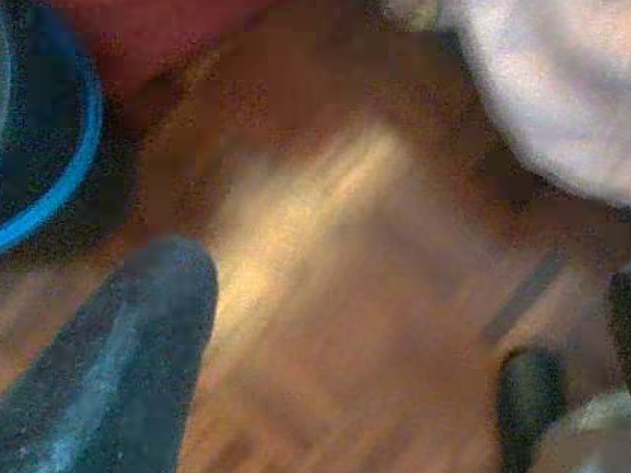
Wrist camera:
Please tell me the depth of the wooden floor at 306,383 as seen from the camera.
(1) 118.5 cm
(2) 219.2 cm
(3) 64.1 cm
Answer: 3
Could you work out the distance between the wooden floor at 306,383 and the point at 542,299?
(1) 26.4 cm
(2) 44.1 cm
Answer: 1
distance from camera to the point at 416,235?
(1) 33.9 cm
(2) 121.0 cm
(3) 17.9 cm
(4) 64.0 cm
Answer: 4
